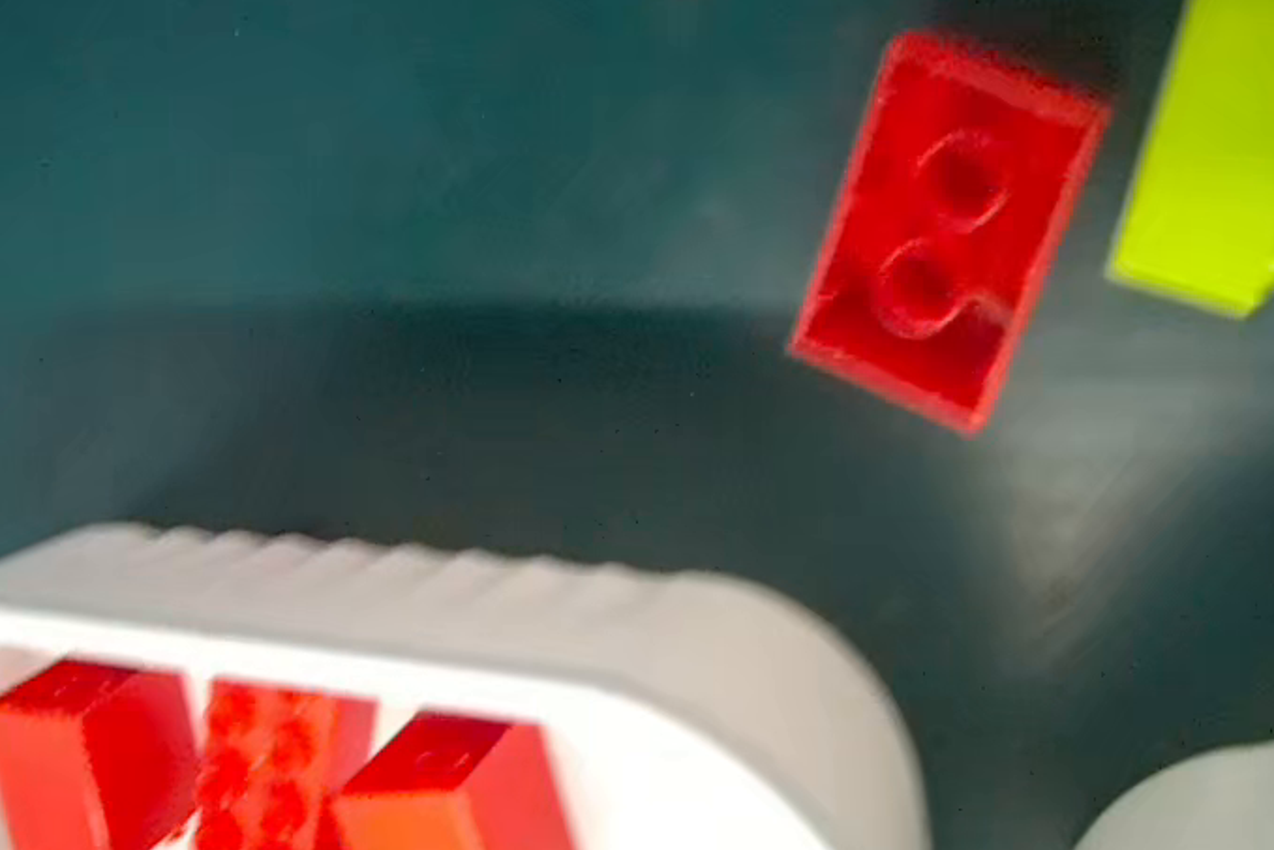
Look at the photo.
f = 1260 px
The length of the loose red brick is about 1.9 inches.
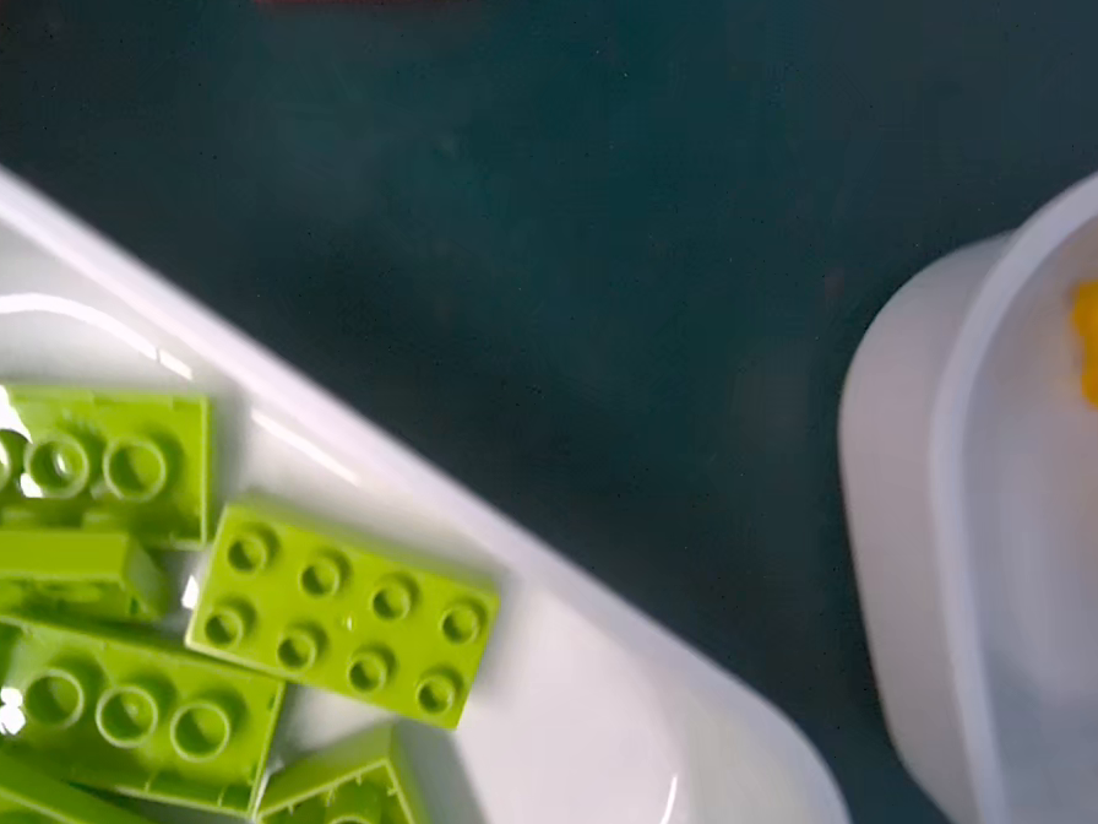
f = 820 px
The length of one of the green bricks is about 2.5 inches.
